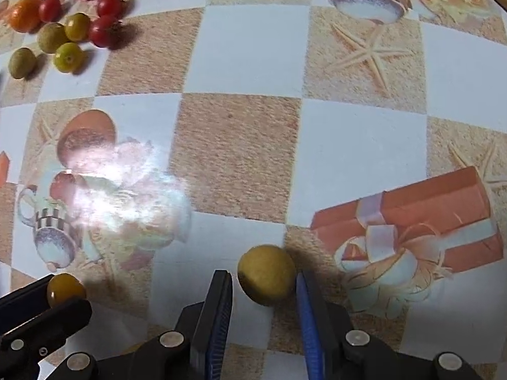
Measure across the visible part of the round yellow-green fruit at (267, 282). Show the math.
Real size ≈ 2.7 cm
Opposite edges: (267, 244), (267, 306)
Size in pixels = 306 − 244 = 62 px
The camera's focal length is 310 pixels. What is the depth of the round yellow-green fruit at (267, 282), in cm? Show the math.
Depth = focal length × real size ÷ size in pixels = 310 × 2.7 ÷ 62 = 13.5 cm
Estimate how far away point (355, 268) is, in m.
0.140
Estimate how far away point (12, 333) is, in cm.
9.4
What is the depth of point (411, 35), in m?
0.145
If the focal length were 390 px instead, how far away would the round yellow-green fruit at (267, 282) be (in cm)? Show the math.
Depth = focal length × real size ÷ size in pixels = 390 × 2.7 ÷ 62 = 17.0 cm
